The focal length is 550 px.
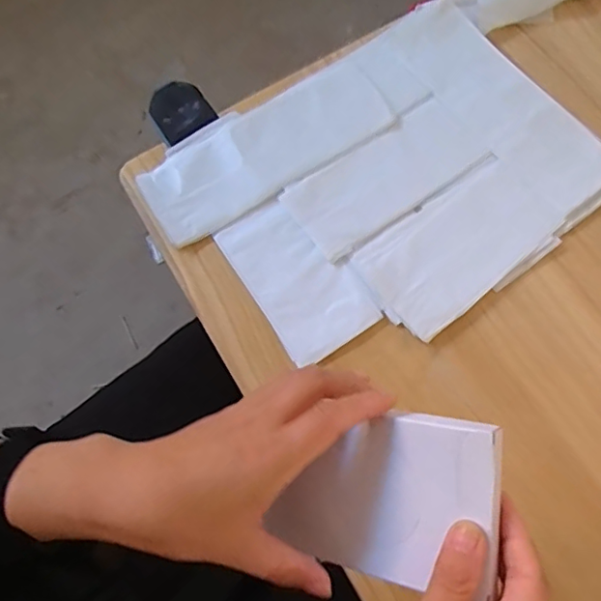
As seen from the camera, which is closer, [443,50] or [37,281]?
[443,50]

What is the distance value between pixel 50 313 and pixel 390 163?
817 mm

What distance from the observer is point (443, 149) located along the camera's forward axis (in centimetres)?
53.2

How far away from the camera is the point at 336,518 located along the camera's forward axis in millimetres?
309

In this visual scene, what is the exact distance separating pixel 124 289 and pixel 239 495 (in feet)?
2.939

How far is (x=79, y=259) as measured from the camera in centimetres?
113.6

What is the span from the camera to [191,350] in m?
0.545

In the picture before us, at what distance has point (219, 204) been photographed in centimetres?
52.3

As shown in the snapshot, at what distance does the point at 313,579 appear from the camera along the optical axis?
0.273m

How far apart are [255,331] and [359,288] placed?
0.335ft

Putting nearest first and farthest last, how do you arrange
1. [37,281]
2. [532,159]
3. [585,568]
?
[585,568]
[532,159]
[37,281]

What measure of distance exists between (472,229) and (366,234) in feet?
0.317

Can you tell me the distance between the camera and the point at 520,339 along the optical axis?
1.574ft

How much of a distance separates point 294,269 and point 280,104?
174 mm

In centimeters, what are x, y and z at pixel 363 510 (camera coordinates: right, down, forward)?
(3.5, 11.5, 30.2)

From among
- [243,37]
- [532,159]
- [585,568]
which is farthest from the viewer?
[243,37]

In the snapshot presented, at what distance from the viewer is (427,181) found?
525 mm

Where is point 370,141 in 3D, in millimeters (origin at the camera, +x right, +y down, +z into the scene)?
(69, -156, 539)

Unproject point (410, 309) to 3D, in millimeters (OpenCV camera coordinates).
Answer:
(96, 8, 482)

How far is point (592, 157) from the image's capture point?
0.520 m

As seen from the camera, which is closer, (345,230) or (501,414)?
(501,414)

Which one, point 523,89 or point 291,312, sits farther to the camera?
point 523,89

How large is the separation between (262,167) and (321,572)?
37.0 centimetres
